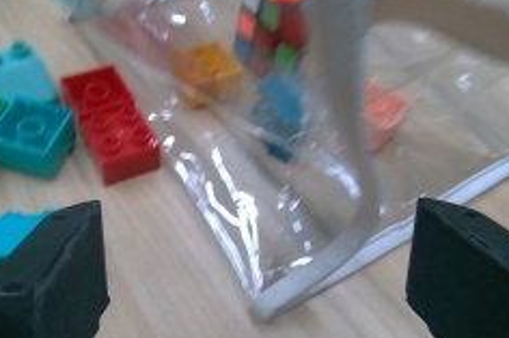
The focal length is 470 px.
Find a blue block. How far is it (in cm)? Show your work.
Pixel: (31, 132)
Opposite edges: (21, 169), (39, 105)
Size in the image = sqrt((39 - 21)**2 + (169 - 105)**2) = 66 px
True size ~ 3.5 cm
Depth = focal length * true size / size in the image = 470 * 3.5 / 66 = 24.9 cm
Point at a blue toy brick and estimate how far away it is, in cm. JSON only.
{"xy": [14, 72], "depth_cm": 24.3}
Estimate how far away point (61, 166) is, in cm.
24.5
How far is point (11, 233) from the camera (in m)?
0.184
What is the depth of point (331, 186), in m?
0.257
